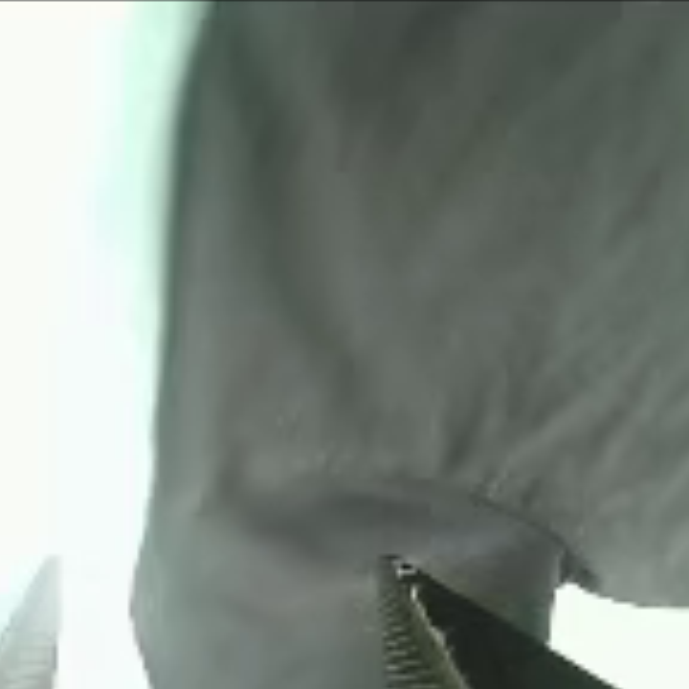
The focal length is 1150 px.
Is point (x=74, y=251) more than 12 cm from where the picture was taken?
yes

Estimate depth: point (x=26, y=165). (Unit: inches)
about 7.8 in

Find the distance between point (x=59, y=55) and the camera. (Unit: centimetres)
about 19.4 cm

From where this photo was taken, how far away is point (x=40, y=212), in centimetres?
about 20.5 cm

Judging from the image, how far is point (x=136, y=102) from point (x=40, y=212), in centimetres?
about 2.6 cm

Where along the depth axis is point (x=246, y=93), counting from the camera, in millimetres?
about 222 mm

